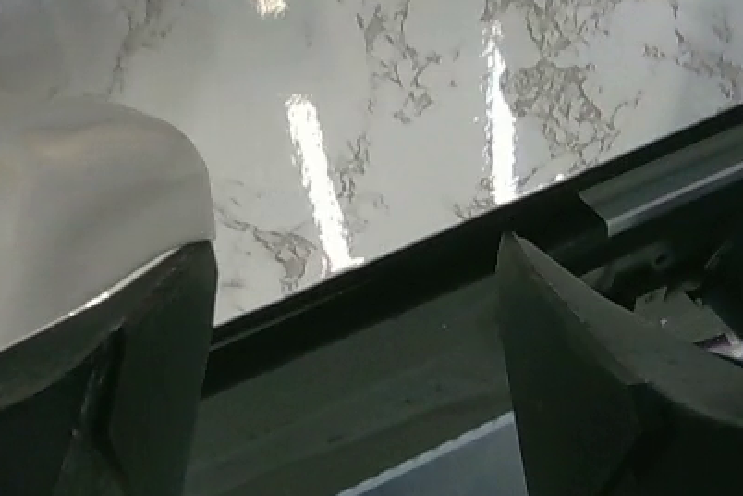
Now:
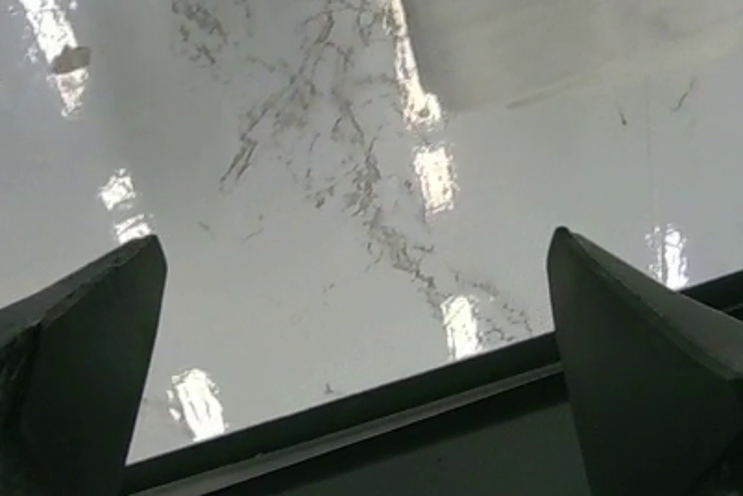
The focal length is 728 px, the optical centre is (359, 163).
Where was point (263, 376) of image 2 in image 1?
out of view
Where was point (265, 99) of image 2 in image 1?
out of view
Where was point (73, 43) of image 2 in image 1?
out of view
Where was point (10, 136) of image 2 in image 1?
out of view
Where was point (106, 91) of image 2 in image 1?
out of view
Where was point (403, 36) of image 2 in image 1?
out of view
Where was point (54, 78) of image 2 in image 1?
out of view
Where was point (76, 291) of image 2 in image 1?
on the gripper
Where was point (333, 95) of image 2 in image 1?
out of view
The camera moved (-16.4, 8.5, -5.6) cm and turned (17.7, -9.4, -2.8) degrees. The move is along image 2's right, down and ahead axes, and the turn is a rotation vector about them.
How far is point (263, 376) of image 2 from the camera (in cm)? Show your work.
In image 1: out of view, so can't triangulate
Depth ≈ 24.6 cm
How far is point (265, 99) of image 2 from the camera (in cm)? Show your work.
In image 1: out of view, so can't triangulate
Depth ≈ 20.9 cm
